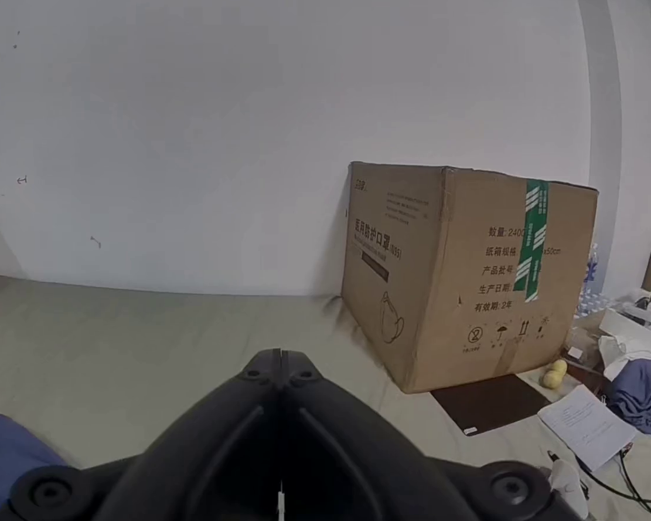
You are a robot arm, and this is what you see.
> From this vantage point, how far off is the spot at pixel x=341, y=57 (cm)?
~104.3 cm
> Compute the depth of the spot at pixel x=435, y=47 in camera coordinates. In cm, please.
~110.4 cm
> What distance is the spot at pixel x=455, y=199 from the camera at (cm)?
~61.0 cm
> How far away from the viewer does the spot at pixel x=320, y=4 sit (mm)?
~963 mm
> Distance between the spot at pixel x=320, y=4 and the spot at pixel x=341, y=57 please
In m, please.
~0.223 m
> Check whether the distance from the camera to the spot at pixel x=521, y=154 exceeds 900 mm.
yep
